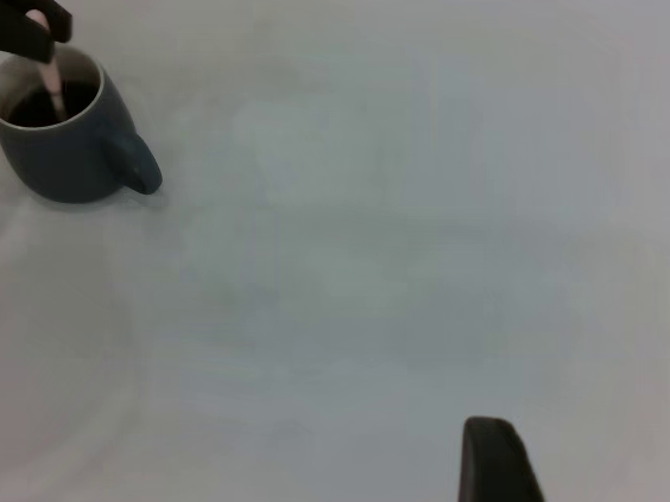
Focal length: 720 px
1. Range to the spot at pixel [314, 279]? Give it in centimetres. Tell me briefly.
About 55.1 centimetres from the camera.
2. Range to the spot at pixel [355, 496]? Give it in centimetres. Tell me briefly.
About 47.1 centimetres from the camera.
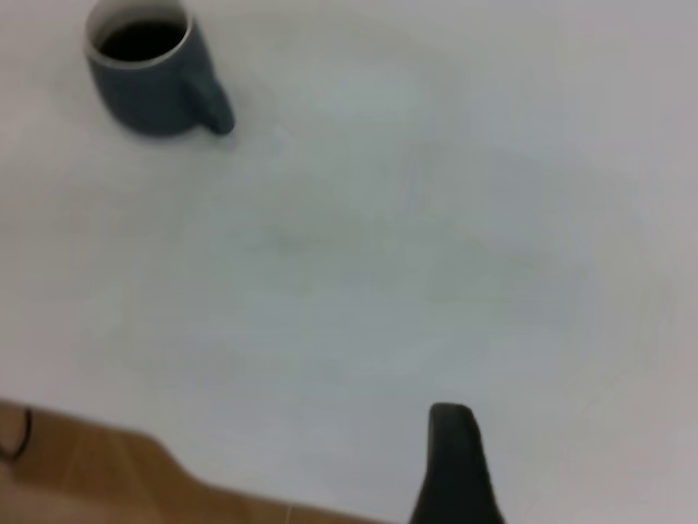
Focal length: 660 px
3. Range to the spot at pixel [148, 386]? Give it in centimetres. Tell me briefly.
About 49.8 centimetres from the camera.
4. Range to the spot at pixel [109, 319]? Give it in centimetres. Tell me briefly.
About 51.7 centimetres from the camera.
